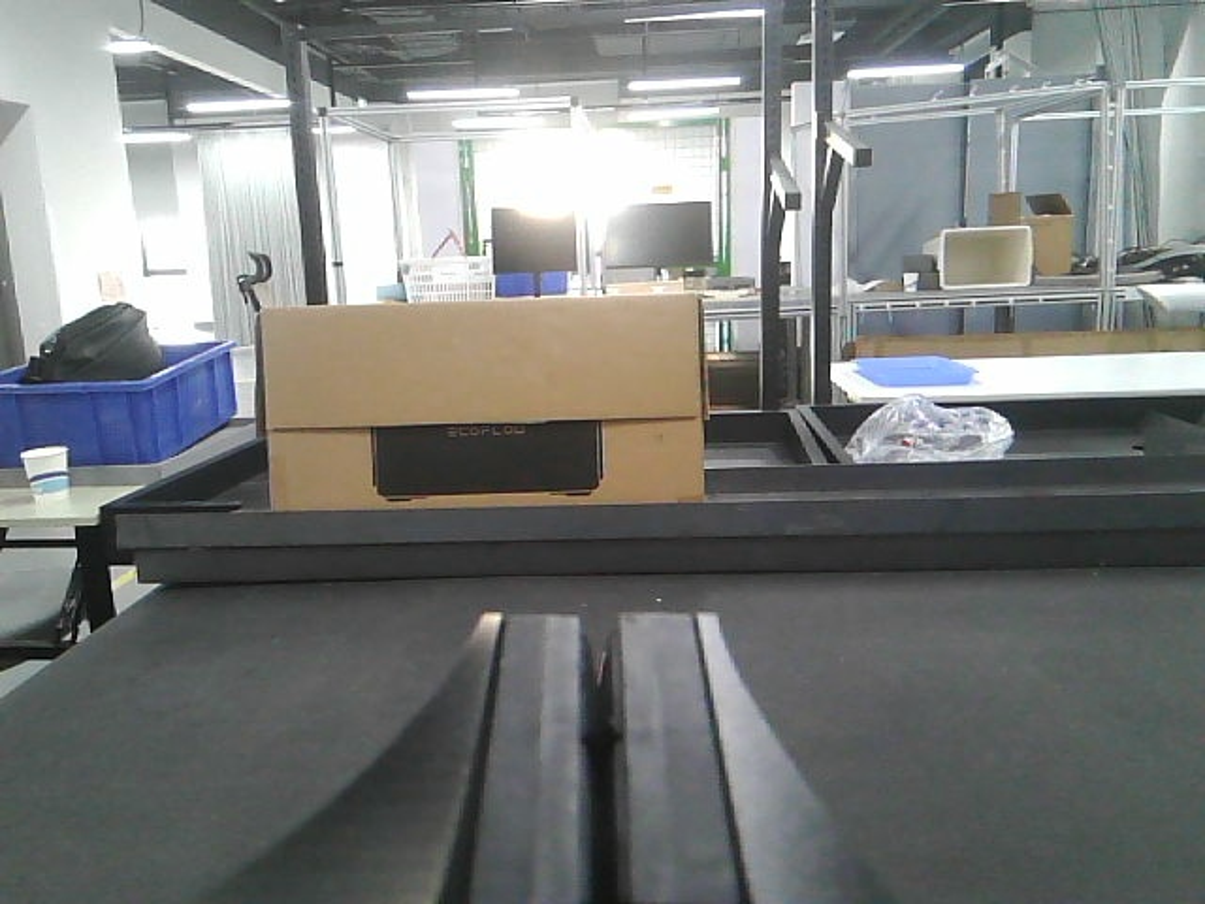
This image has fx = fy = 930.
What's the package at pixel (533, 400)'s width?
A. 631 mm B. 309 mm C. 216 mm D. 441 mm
C
